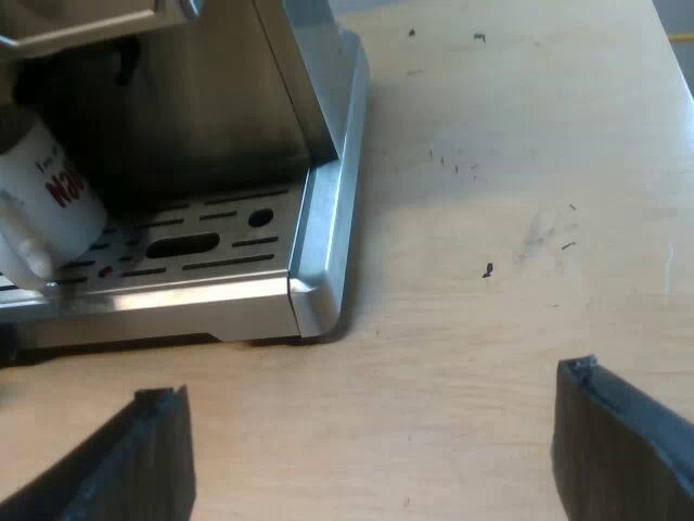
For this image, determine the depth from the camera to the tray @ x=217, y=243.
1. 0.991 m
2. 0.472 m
2
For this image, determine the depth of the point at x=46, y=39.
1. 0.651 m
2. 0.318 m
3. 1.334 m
2
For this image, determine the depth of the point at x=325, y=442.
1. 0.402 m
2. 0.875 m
1
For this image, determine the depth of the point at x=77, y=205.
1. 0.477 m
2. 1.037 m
1
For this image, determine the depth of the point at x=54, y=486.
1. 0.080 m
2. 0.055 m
1
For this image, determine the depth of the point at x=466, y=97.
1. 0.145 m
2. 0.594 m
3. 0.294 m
2
